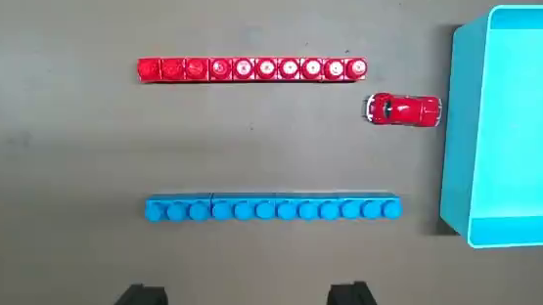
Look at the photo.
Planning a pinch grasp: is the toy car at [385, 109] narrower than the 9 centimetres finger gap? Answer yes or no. yes
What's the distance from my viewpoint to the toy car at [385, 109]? Estimated at 55.1 centimetres.
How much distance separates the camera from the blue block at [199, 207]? The blue block at [199, 207] sits about 53.9 centimetres away.
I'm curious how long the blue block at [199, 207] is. I'd say 37.1 centimetres.
